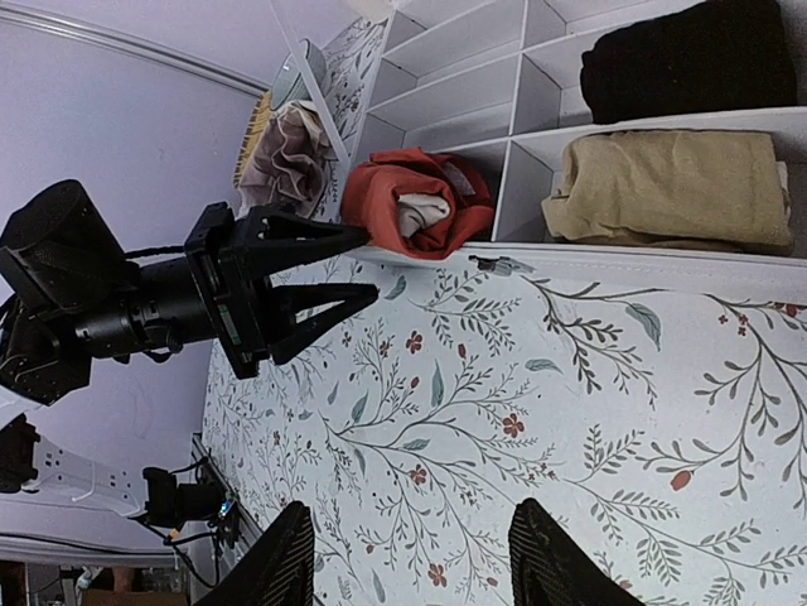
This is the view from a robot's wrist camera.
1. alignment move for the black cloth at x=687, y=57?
Go 11.1 centimetres to the right and 12.0 centimetres up.
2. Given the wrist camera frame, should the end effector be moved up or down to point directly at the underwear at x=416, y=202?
Direction: up.
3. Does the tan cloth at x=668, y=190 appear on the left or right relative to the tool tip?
Right, judging by the image.
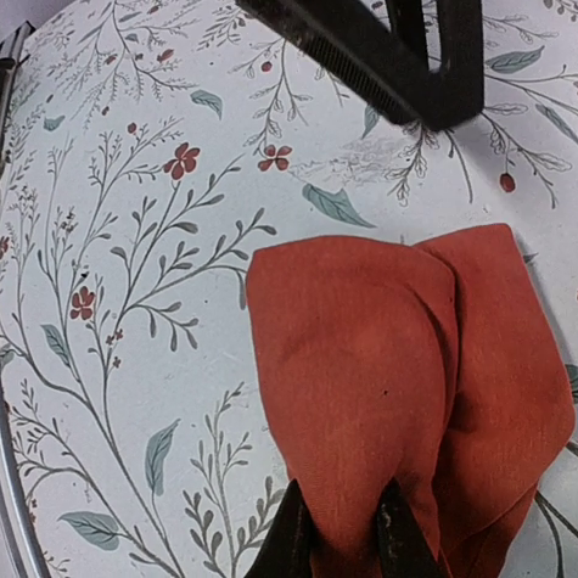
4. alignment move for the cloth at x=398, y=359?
Go 1.3 centimetres to the right and 3.0 centimetres up.
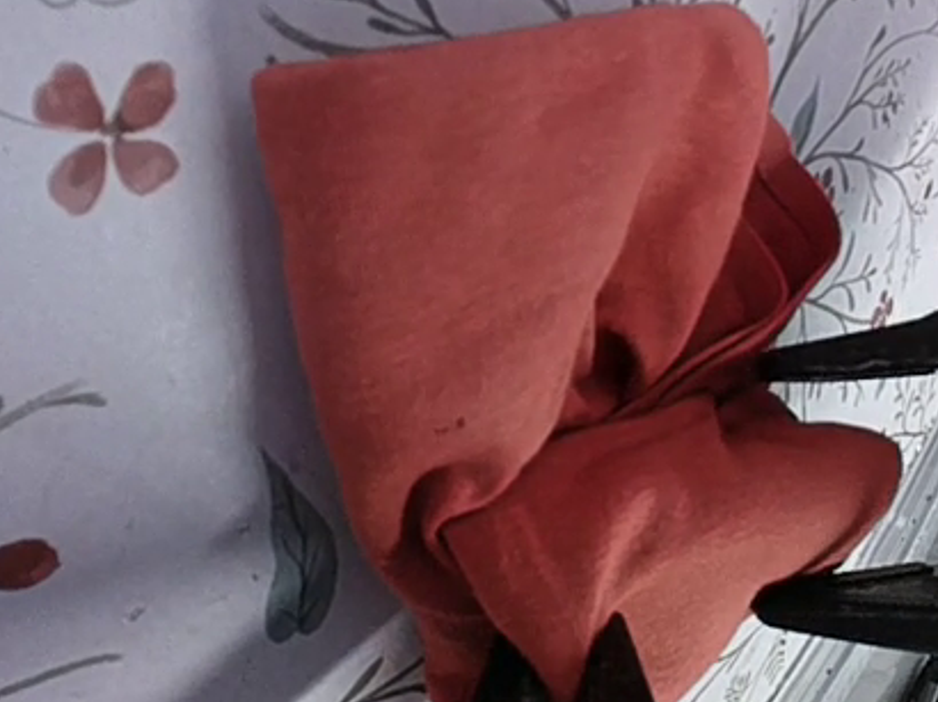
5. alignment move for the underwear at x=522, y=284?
Go 0.4 centimetres to the left and 4.9 centimetres up.
